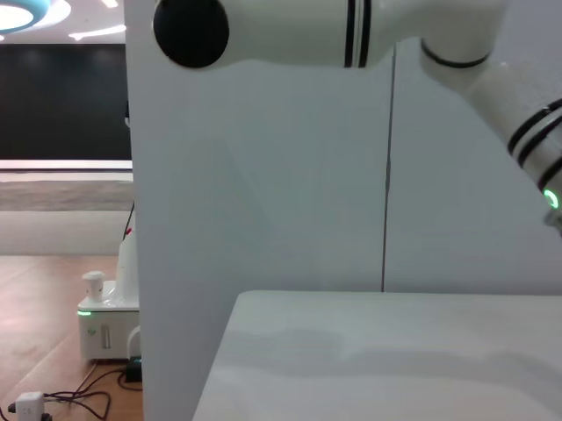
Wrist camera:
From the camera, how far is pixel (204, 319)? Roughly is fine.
Looks like 86 cm.
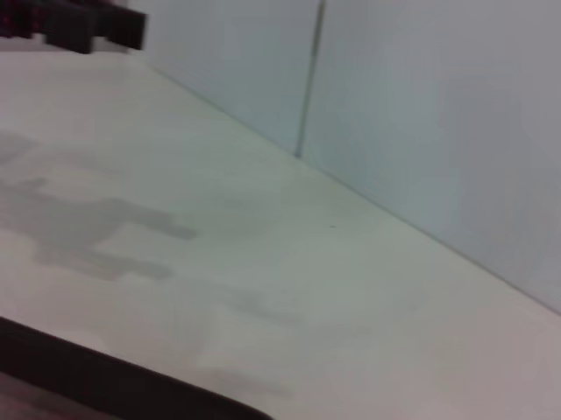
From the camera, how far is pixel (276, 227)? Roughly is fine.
Looks like 43 cm.
